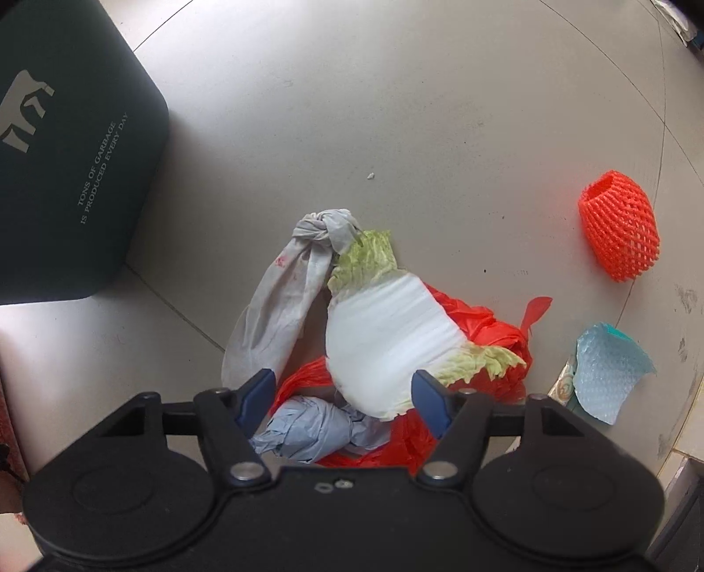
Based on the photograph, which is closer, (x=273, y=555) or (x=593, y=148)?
(x=273, y=555)

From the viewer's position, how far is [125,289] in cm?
24.9

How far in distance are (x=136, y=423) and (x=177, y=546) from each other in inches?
1.98

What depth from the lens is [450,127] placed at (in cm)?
24.9

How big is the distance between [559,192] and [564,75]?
17.9 cm

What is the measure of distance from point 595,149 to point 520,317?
0.229 meters

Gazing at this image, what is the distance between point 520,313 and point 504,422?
0.687 feet

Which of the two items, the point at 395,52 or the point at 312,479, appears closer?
the point at 312,479

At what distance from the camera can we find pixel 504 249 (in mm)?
255

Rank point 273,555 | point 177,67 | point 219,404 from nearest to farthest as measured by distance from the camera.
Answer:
point 273,555 → point 219,404 → point 177,67

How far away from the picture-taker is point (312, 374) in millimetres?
237

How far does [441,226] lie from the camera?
9.97 inches

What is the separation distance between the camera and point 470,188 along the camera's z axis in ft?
0.827

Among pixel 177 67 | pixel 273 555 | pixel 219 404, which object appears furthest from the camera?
pixel 177 67

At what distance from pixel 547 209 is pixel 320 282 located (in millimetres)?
226

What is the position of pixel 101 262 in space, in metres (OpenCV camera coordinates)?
(-0.204, -0.038, 0.211)

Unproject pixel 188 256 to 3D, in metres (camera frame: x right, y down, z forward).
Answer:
(-0.134, -0.044, 0.250)

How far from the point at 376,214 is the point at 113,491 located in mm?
248

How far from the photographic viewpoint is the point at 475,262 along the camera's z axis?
0.837 ft

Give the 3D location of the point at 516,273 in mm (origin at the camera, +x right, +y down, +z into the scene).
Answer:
(154, -30, 255)

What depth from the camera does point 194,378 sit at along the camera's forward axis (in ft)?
0.833

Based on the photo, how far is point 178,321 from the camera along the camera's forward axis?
0.252 metres
